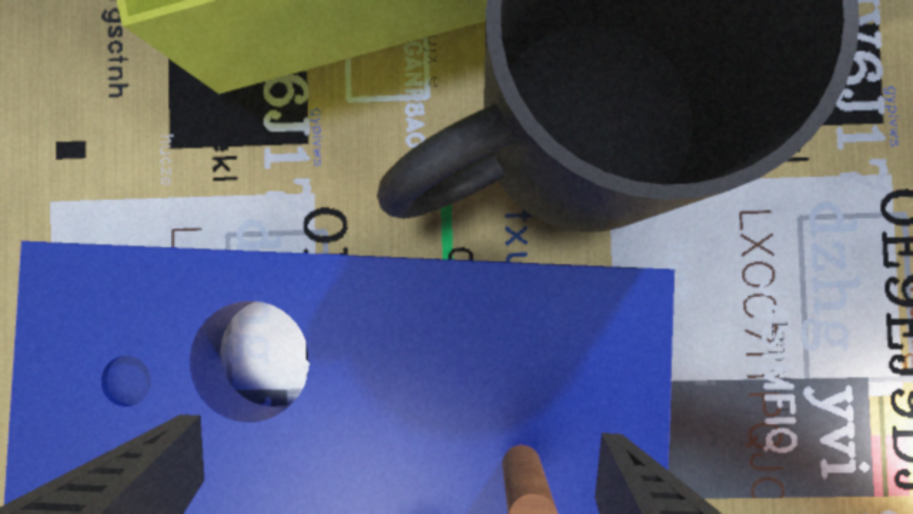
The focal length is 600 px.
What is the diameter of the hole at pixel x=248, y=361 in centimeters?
3.9

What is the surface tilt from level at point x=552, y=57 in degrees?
0

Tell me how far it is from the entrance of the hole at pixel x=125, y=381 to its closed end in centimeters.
0.3

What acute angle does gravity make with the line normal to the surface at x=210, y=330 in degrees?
90

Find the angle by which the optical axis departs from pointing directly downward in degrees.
3

